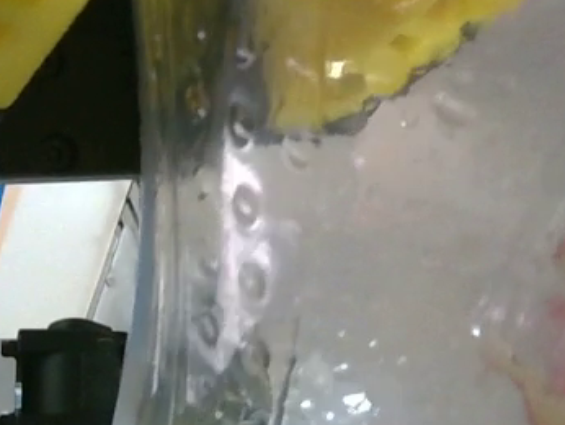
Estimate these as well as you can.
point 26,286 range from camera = 729 millimetres.
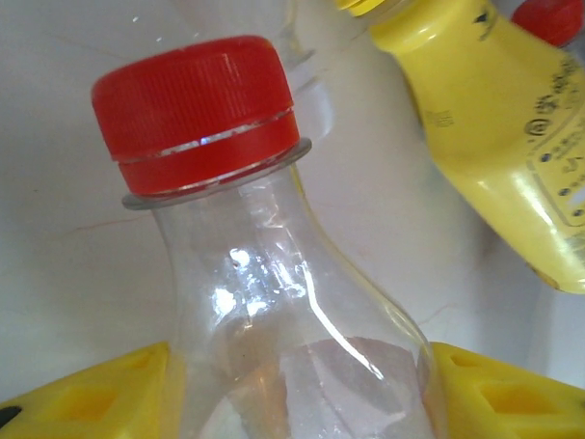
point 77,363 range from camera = 103 millimetres.
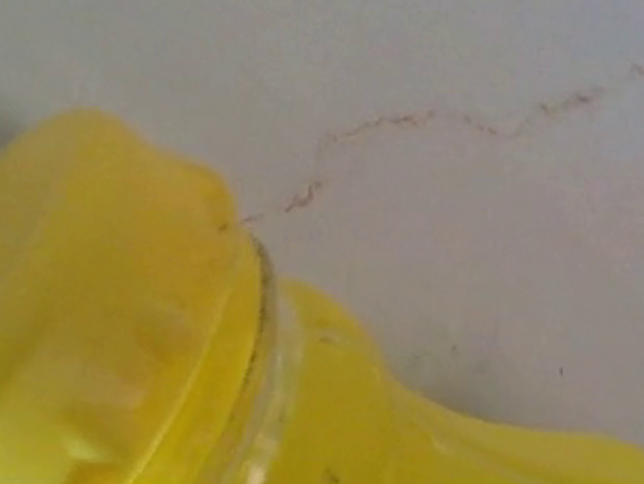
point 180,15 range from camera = 94 millimetres.
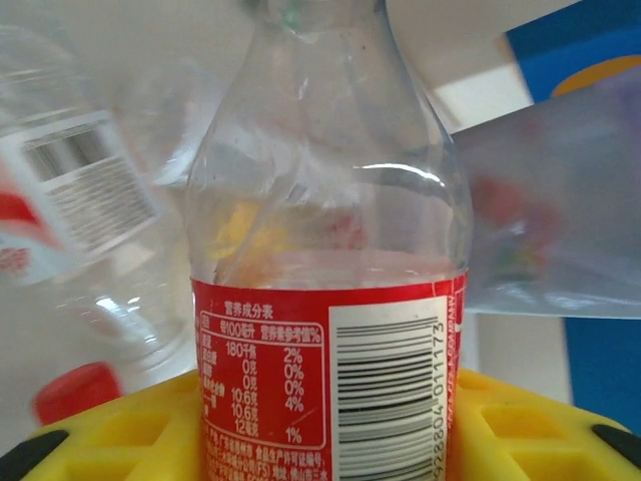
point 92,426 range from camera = 65 millimetres.
